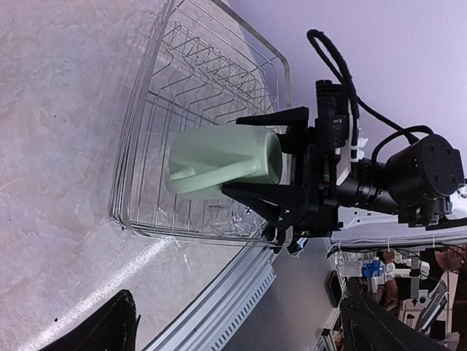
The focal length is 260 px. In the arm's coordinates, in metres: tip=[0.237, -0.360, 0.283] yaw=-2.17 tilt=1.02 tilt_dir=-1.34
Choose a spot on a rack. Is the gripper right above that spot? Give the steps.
Rack: pixel (193, 84)
Spot straight below the gripper: (75, 251)
Offset right in the picture ≈ 0.182 m
Offset up in the picture ≈ 0.302 m
Picture right, in the arm's axes = (cos(yaw), sin(yaw)) = (cos(-2.17), sin(-2.17)) = (-0.564, -0.826)
Picture up, in the arm's axes = (-sin(yaw), cos(yaw)) = (0.826, -0.564)
Move = offset right * picture right + offset up * picture up = 0.182 * (-0.564, -0.826) + 0.302 * (0.826, -0.564) = (0.147, -0.321) m
Goal = tip + move = (0.237, -0.360) + (0.147, -0.321) = (0.384, -0.681) m
Distance to move = sqrt(0.147^2 + (-0.321)^2) = 0.353 m
Lined up (within 0.02 m)? 0.353 >= 0.02, so no
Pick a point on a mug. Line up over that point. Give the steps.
Mug: pixel (209, 156)
Spot straight below the gripper: (75, 251)
Offset right in the picture ≈ 0.080 m
Offset up in the picture ≈ 0.101 m
Picture right, in the arm's axes = (cos(yaw), sin(yaw)) = (cos(-2.17), sin(-2.17)) = (-0.564, -0.826)
Picture up, in the arm's axes = (-sin(yaw), cos(yaw)) = (0.826, -0.564)
Move = offset right * picture right + offset up * picture up = 0.080 * (-0.564, -0.826) + 0.101 * (0.826, -0.564) = (0.038, -0.123) m
Goal = tip + move = (0.237, -0.360) + (0.038, -0.123) = (0.275, -0.483) m
Distance to move = sqrt(0.038^2 + (-0.123)^2) = 0.129 m
Lined up before the move (within 0.02 m)? 0.129 >= 0.02, so no
